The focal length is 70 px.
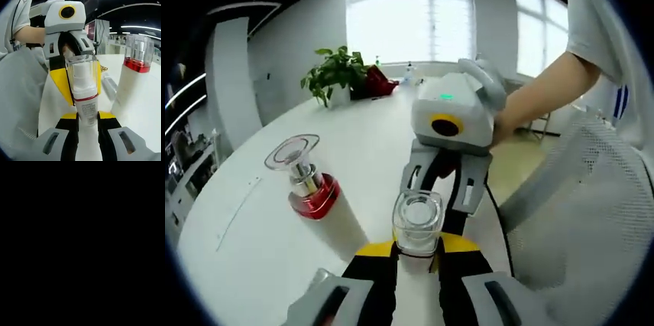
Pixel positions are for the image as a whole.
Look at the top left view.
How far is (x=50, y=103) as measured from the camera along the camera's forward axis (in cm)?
19.5

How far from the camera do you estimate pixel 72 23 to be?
0.314ft

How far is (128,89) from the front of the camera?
0.086 m

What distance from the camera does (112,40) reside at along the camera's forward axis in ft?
10.136

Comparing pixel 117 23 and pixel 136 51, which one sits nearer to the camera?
pixel 136 51

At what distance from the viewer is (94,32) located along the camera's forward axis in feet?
1.812

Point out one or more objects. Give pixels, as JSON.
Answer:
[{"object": "white shirt", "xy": [2, 36]}]

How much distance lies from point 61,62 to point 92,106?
0.068 meters

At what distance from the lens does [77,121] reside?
8.2 centimetres

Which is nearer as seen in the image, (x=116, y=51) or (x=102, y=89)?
(x=102, y=89)

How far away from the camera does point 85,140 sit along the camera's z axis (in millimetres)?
102

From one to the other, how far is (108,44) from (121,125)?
12.289 feet

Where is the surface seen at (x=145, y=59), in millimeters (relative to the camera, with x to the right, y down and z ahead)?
(83, -28, 60)

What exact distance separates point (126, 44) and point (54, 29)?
0.125m

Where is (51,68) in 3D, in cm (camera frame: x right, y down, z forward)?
(-3.6, -1.4, 8.4)

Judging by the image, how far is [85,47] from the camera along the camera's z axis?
0.360ft

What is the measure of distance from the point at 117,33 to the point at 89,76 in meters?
5.730

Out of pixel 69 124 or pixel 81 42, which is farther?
pixel 81 42
